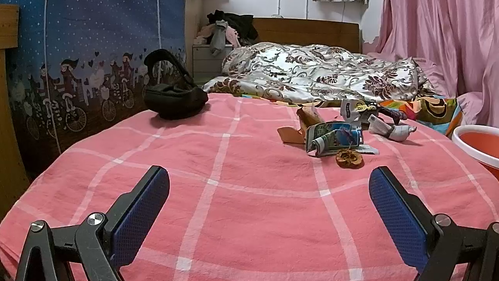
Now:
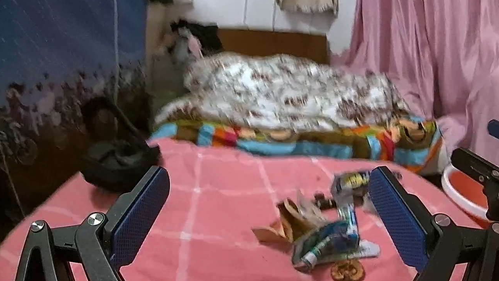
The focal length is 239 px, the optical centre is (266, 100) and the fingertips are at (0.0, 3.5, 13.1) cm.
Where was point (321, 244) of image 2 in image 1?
[328, 134]
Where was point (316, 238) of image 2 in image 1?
[325, 130]
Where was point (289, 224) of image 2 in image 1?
[304, 124]
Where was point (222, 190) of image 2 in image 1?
[257, 119]
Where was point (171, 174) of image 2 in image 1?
[216, 111]
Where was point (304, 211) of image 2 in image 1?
[316, 112]
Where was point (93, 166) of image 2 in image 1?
[155, 94]
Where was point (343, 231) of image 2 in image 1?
[347, 129]
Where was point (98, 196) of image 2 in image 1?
[156, 121]
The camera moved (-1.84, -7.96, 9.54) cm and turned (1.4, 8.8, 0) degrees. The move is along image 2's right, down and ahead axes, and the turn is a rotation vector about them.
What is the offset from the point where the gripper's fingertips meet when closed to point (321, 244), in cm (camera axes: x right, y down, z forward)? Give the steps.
Same point in image 1: (328, 134)
Lens distortion: too large to triangulate
Depth ≈ 17.4 cm
Right of the camera ≈ 4.8 cm
Down from the camera ≈ 12.4 cm
Offset = (right, down, depth) - fingertips = (4.8, 12.4, 17.4) - (0.0, 3.5, 13.1) = (4.8, 8.9, 4.3) cm
Between the fingers? no
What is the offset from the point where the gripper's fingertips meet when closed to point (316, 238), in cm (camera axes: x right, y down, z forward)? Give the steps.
Same point in image 1: (325, 130)
Lens distortion: too large to triangulate
Depth ≈ 18.0 cm
Right of the camera ≈ 4.4 cm
Down from the camera ≈ 12.0 cm
Offset = (right, down, depth) - fingertips = (4.4, 12.0, 18.0) - (0.0, 3.5, 13.1) = (4.4, 8.5, 4.9) cm
Between the fingers? no
